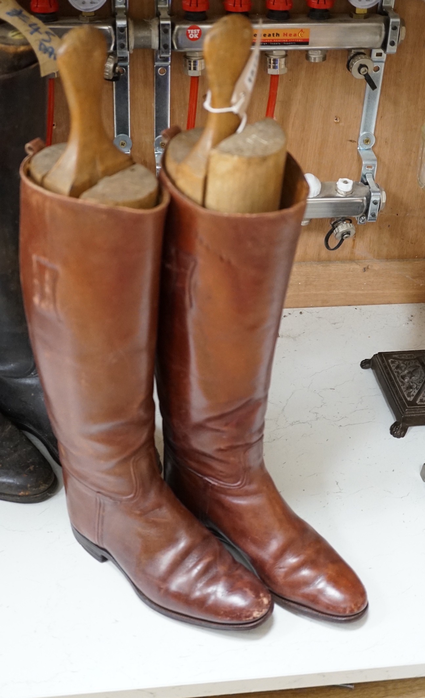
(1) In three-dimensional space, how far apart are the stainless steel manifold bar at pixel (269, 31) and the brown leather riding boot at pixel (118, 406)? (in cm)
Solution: Somewhere around 56 cm.
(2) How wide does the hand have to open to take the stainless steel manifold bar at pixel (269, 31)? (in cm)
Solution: Approximately 4 cm.
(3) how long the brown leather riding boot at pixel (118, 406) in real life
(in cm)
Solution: Somewhere around 48 cm.
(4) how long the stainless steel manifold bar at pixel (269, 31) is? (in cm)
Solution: Best guess, 44 cm.
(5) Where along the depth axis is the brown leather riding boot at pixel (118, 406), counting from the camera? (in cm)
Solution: Somewhere near 113 cm.
